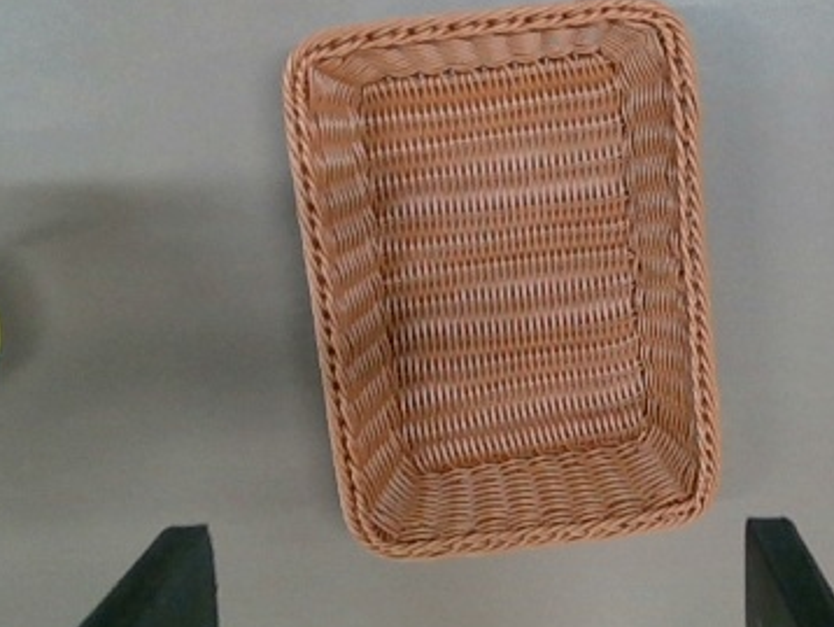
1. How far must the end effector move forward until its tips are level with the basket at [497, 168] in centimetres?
44.4 cm.
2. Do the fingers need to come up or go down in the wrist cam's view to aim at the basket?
Up.
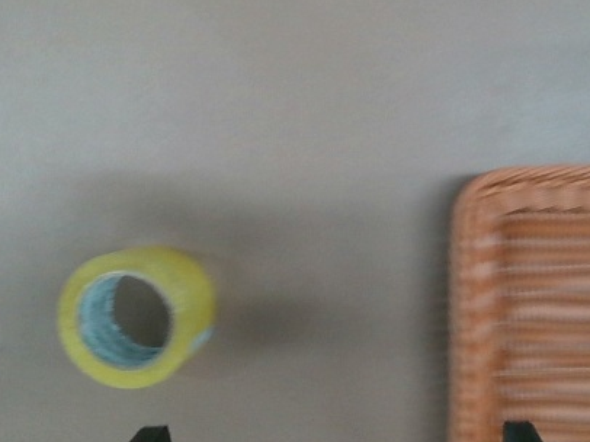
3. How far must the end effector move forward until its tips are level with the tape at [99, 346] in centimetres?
28.3 cm.
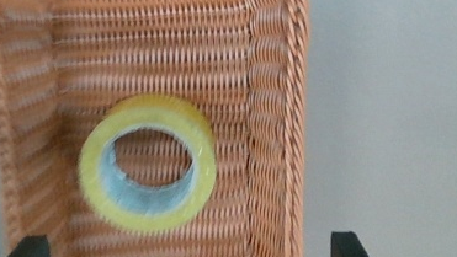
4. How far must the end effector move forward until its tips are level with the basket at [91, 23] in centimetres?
25.7 cm.
